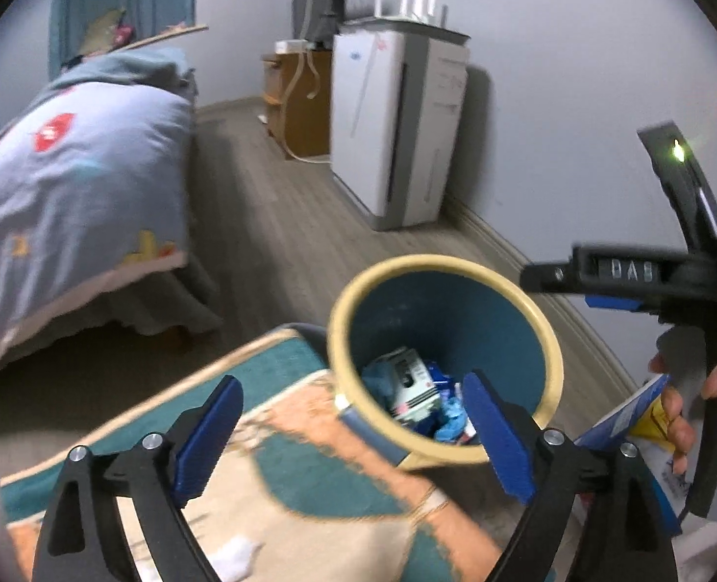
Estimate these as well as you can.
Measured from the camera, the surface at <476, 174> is 79.6 cm away.
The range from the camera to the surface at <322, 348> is 37.5 cm.
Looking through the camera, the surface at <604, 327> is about 53.0 cm away.
